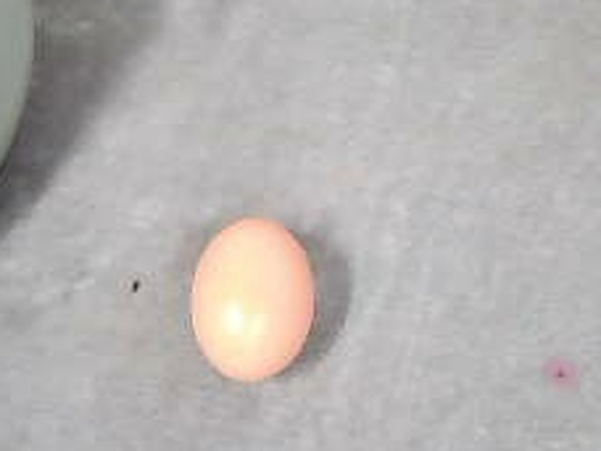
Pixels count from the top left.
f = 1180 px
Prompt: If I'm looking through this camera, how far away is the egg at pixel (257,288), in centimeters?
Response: Roughly 39.6 centimeters.

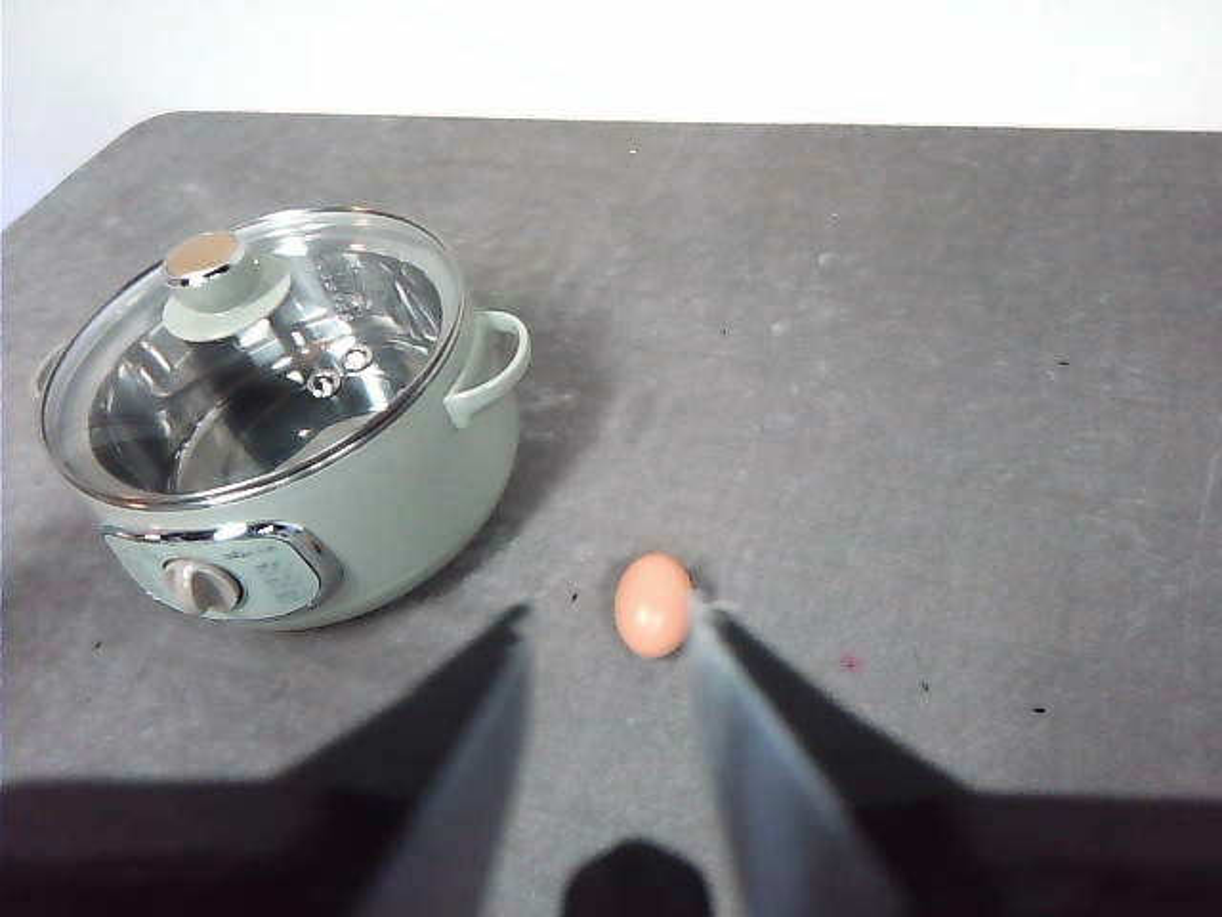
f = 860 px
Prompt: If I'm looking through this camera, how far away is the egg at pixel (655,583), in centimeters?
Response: Roughly 45.2 centimeters.

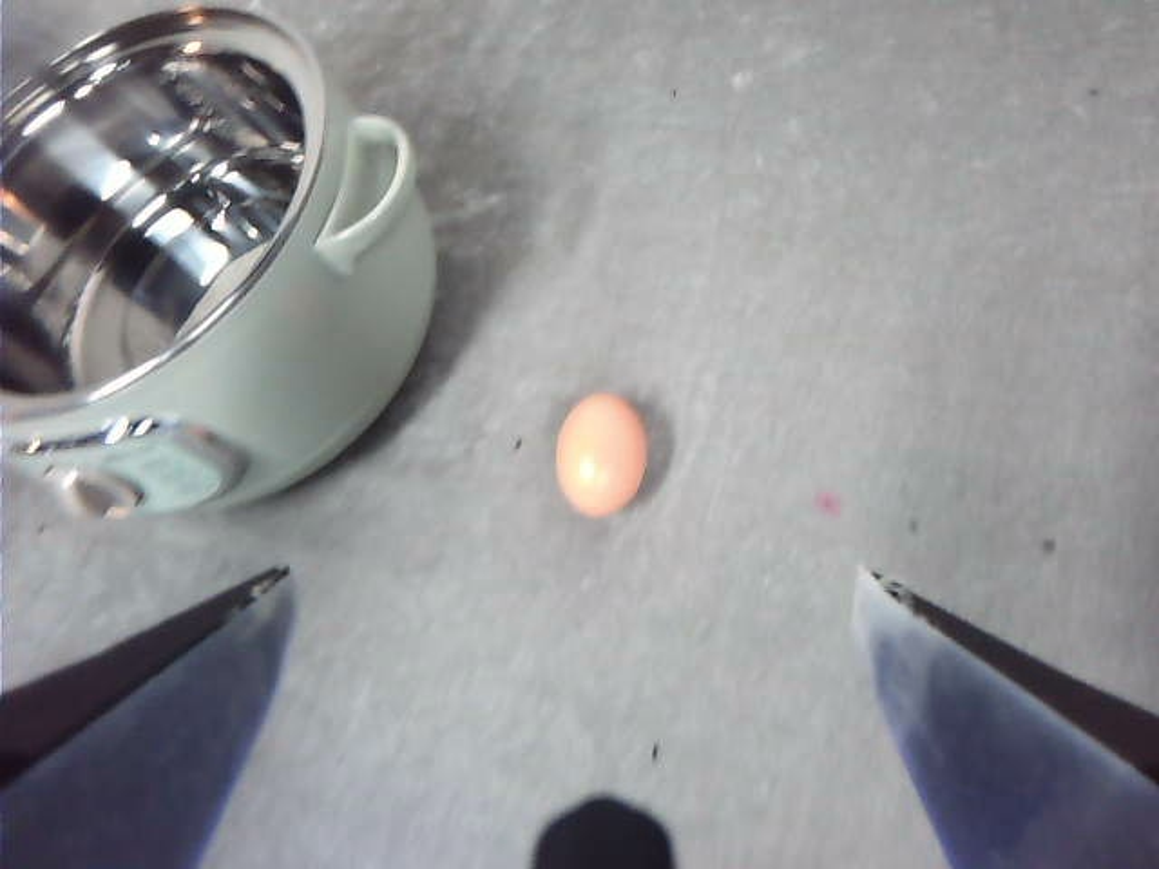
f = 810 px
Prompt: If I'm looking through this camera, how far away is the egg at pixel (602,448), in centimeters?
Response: Roughly 37.2 centimeters.

